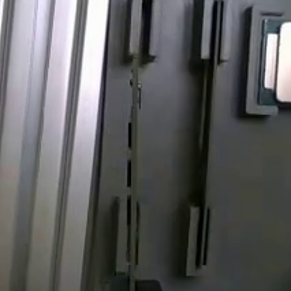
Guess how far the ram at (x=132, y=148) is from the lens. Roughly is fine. 12in
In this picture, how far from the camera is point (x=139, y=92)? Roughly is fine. 11in
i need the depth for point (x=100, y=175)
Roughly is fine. 12in
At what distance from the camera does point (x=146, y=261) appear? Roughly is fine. 12in
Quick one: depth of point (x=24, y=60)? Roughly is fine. 11in
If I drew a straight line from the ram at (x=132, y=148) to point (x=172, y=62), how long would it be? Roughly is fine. 2in
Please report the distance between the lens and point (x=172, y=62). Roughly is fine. 12in
